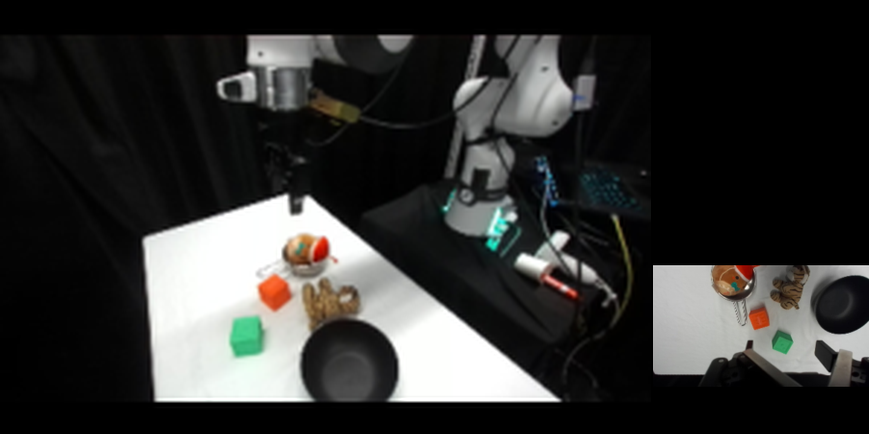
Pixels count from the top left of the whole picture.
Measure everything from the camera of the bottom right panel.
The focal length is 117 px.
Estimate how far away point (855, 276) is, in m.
0.314
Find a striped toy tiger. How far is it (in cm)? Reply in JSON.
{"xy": [789, 290], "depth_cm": 32.7}
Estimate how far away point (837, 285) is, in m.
0.369
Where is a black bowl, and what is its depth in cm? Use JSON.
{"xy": [842, 305], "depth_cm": 39.7}
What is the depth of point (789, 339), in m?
0.415
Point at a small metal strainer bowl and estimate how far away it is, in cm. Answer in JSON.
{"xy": [747, 290], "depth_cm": 36.2}
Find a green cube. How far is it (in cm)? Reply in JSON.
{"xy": [782, 341], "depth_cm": 40.7}
